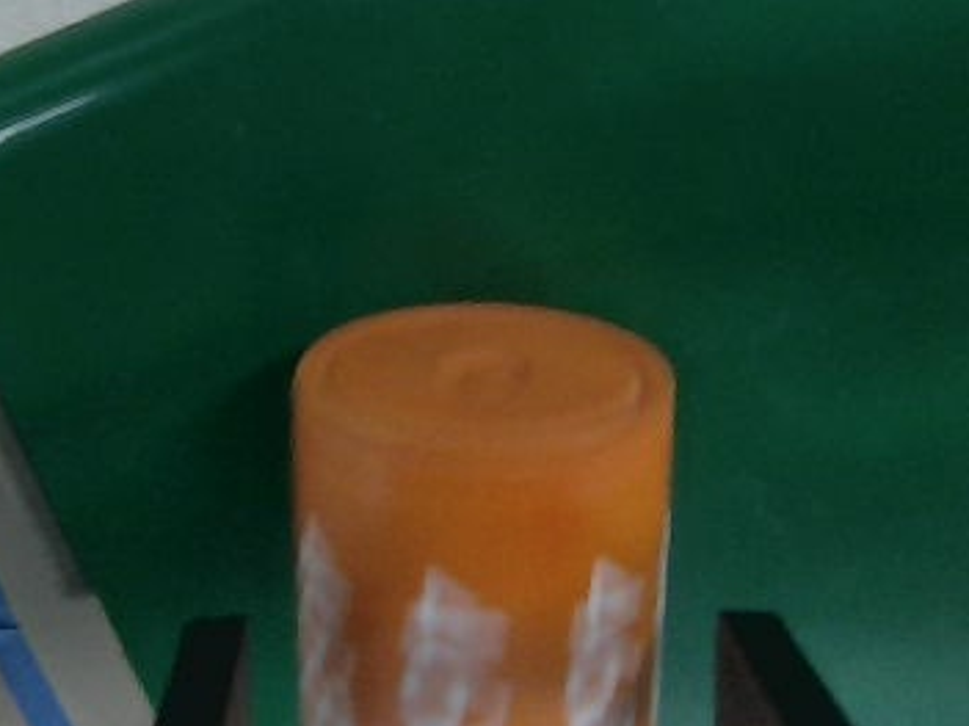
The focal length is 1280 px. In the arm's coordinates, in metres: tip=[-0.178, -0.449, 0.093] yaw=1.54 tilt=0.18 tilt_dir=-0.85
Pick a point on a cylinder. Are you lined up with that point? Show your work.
Cylinder: pixel (484, 445)
Where the gripper would land: (476, 681)
Error right in the picture ≈ 0.002 m
Error up in the picture ≈ 0.040 m
Picture right, in the arm's axes = (cos(yaw), sin(yaw)) = (cos(1.54), sin(1.54)) = (0.031, 1.000)
Picture up, in the arm's axes = (-sin(yaw), cos(yaw)) = (-1.000, 0.031)
Move = error right × picture right + error up × picture up = 0.002 × (0.031, 1.000) + 0.040 × (-1.000, 0.031) = (-0.040, 0.003) m
Goal = tip + move = (-0.178, -0.449) + (-0.040, 0.003) = (-0.218, -0.446) m
Length of the move = √((-0.040)² + 0.003²) = 0.040 m
Lined up (within 0.02 m)? 0.040 ≥ 0.02, so no
